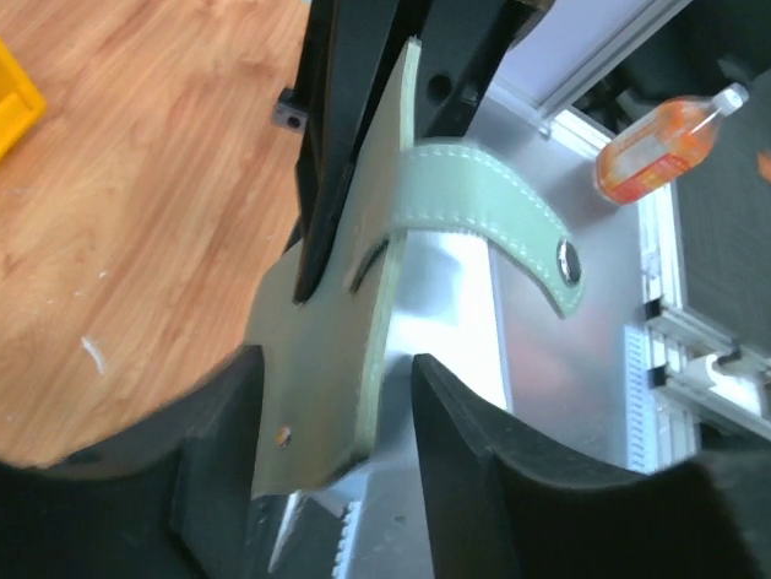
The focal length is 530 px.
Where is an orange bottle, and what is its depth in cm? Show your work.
Position in the image: (671, 144)
Opposite edges: (652, 110), (691, 168)
Size in the image = sqrt((691 - 652)^2 + (168 - 110)^2) = 70 px
True size ≈ 9.9 cm
Depth = focal length * true size / size in the image = 530 * 9.9 / 70 = 75.0 cm
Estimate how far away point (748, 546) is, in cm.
3.1
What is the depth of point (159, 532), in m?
0.063
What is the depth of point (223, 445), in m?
0.094
